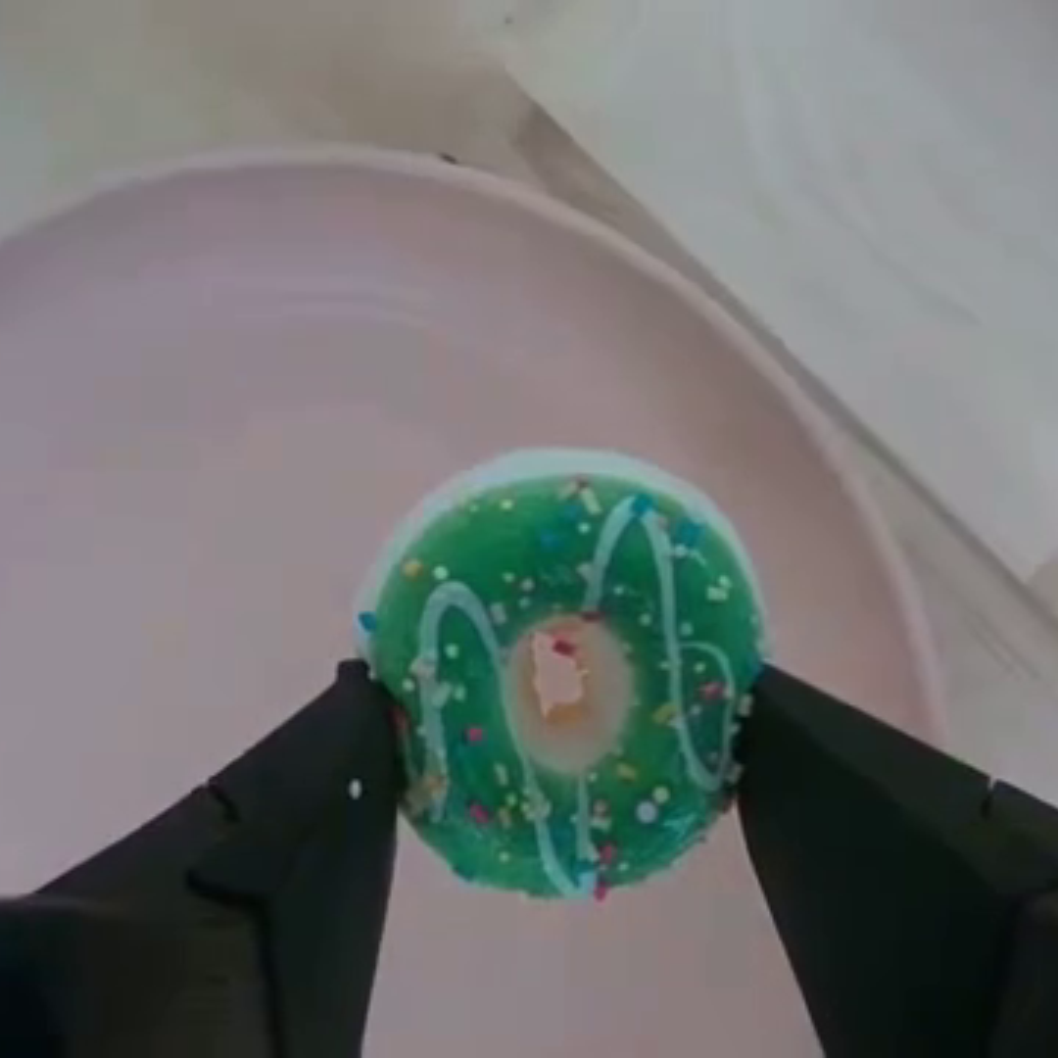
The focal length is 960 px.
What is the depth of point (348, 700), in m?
0.095
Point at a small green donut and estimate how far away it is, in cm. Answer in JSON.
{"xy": [559, 598], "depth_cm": 9.7}
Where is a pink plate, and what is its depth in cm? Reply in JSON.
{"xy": [139, 421], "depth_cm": 16.0}
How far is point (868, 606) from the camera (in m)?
0.130
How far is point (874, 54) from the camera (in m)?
0.150
